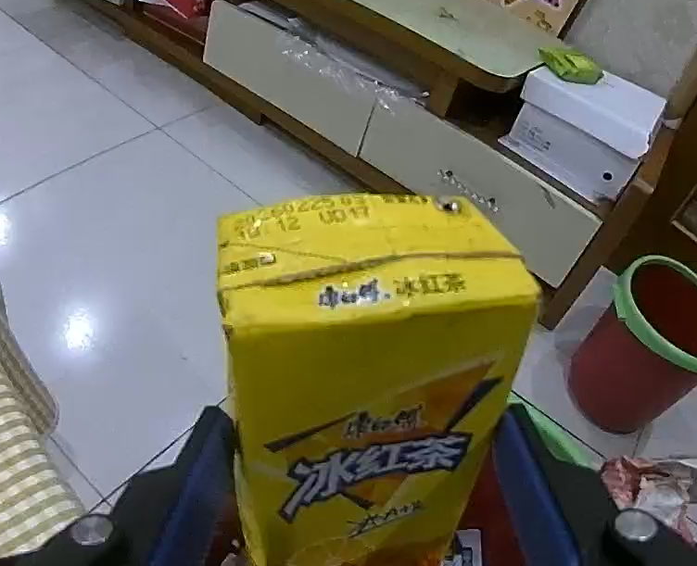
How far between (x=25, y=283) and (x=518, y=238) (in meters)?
0.87

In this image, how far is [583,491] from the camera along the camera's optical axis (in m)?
0.08

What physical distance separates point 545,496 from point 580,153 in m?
0.96

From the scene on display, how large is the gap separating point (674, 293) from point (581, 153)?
1.009 feet

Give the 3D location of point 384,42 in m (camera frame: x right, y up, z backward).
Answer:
(0.064, 0.447, -0.994)

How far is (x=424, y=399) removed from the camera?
0.10 m

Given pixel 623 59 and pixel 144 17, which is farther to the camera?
pixel 144 17

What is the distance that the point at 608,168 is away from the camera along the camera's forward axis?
0.91m

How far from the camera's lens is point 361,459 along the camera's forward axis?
0.11m

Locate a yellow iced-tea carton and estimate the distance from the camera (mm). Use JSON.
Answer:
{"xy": [372, 396], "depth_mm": 95}

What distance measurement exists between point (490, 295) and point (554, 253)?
0.97 meters

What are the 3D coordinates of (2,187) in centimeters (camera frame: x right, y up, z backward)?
(-68.0, 18.4, -96.3)

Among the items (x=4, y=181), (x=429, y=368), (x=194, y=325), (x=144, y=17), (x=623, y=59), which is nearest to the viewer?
(x=429, y=368)

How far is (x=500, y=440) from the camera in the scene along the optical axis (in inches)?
4.36

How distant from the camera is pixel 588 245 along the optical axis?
94.3 centimetres

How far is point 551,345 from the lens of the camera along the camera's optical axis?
1054 mm

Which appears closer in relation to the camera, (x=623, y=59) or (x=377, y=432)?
(x=377, y=432)

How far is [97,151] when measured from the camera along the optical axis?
1.09 meters
